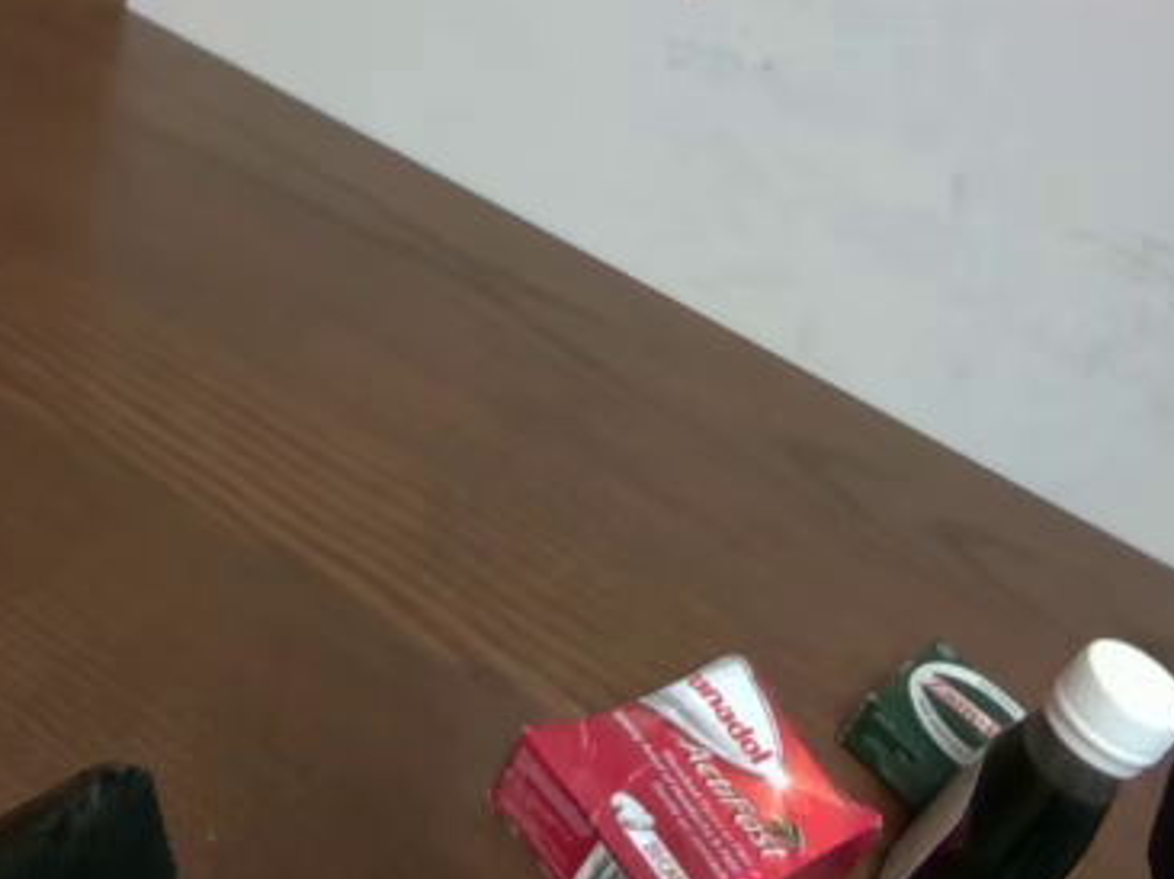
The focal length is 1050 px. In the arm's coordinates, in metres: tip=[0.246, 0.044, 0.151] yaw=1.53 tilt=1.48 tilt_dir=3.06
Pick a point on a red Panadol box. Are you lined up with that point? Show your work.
Red Panadol box: pixel (678, 822)
Going straight down, the gripper lands: below the image
Offset right in the image ~ 0.066 m
Offset up in the image ~ 0.113 m
Image right, in the arm's axes = (cos(yaw), sin(yaw)) = (cos(1.53), sin(1.53)) = (0.041, 0.999)
Image up, in the arm's axes = (-sin(yaw), cos(yaw)) = (-0.999, 0.041)
Move = offset right * image right + offset up * image up = 0.066 * (0.041, 0.999) + 0.113 * (-0.999, 0.041) = (-0.110, 0.071) m
Goal = tip + move = (0.246, 0.044) + (-0.110, 0.071) = (0.136, 0.115) m
Length of the move = sqrt((-0.110)**2 + 0.071**2) = 0.131 m
Lined up (within 0.02 m)? 0.131 >= 0.02, so no
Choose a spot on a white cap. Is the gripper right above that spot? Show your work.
White cap: pixel (1121, 707)
Going straight down, the gripper lands: below the image
Offset right in the image ~ 0.154 m
Offset up in the image ~ 0.122 m
Image right, in the arm's axes = (cos(yaw), sin(yaw)) = (cos(1.53), sin(1.53)) = (0.041, 0.999)
Image up, in the arm's axes = (-sin(yaw), cos(yaw)) = (-0.999, 0.041)
Move = offset right * image right + offset up * image up = 0.154 * (0.041, 0.999) + 0.122 * (-0.999, 0.041) = (-0.116, 0.159) m
Goal = tip + move = (0.246, 0.044) + (-0.116, 0.159) = (0.130, 0.203) m
Length of the move = sqrt((-0.116)**2 + 0.159**2) = 0.197 m
Lined up (within 0.02 m)? 0.197 >= 0.02, so no
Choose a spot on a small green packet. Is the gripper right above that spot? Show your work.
Small green packet: pixel (931, 713)
Going straight down, the gripper lands: below the image
Offset right in the image ~ 0.169 m
Offset up in the image ~ 0.196 m
Image right, in the arm's axes = (cos(yaw), sin(yaw)) = (cos(1.53), sin(1.53)) = (0.041, 0.999)
Image up, in the arm's axes = (-sin(yaw), cos(yaw)) = (-0.999, 0.041)
Move = offset right * image right + offset up * image up = 0.169 * (0.041, 0.999) + 0.196 * (-0.999, 0.041) = (-0.189, 0.177) m
Goal = tip + move = (0.246, 0.044) + (-0.189, 0.177) = (0.057, 0.221) m
Length of the move = sqrt((-0.189)**2 + 0.177**2) = 0.259 m
Lined up (within 0.02 m)? 0.259 >= 0.02, so no
